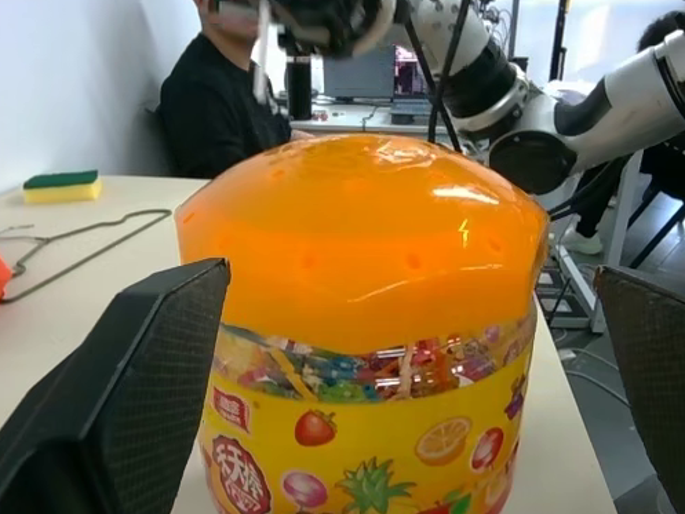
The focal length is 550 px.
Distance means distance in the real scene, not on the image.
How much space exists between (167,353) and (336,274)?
0.071 m

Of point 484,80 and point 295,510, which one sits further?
point 484,80

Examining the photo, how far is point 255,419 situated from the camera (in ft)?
0.537

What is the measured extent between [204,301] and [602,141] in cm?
39.8

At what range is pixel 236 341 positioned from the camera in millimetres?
158

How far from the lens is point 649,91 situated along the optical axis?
37.3cm

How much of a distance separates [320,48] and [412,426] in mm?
250

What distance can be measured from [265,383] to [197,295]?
0.247ft

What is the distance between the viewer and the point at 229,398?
0.167 m

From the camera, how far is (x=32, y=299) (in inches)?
21.92

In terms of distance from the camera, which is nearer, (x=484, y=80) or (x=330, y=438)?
(x=330, y=438)

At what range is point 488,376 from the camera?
0.525 feet

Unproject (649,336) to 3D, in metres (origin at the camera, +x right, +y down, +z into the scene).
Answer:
(0.048, 0.013, 0.082)

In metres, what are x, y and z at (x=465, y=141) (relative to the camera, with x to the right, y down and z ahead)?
(0.103, -0.098, 0.449)

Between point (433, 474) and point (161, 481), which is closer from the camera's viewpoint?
point (161, 481)

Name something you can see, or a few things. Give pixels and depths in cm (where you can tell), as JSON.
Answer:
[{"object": "green-and-yellow sponge", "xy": [64, 183], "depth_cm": 86.6}, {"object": "wire hanger", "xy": [77, 243]}, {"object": "seated person", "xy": [234, 66]}]

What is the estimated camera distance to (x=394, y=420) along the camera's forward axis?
0.505 feet

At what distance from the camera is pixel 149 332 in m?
0.070
